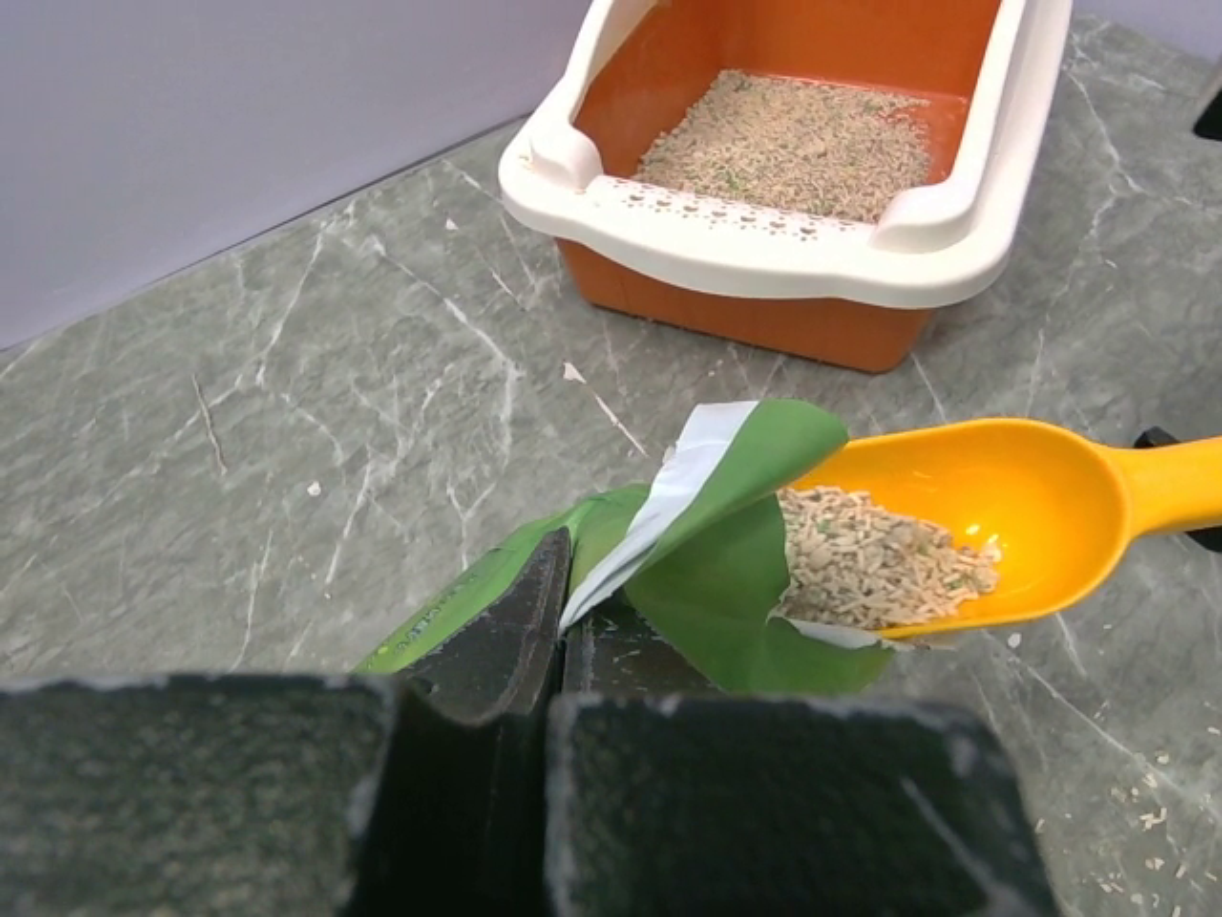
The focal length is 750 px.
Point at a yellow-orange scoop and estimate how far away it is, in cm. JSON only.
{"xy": [1062, 501], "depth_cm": 21.4}
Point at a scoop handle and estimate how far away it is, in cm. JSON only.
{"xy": [1173, 482], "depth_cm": 19.9}
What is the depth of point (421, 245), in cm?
58.6
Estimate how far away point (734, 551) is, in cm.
16.3
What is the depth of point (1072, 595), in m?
0.197
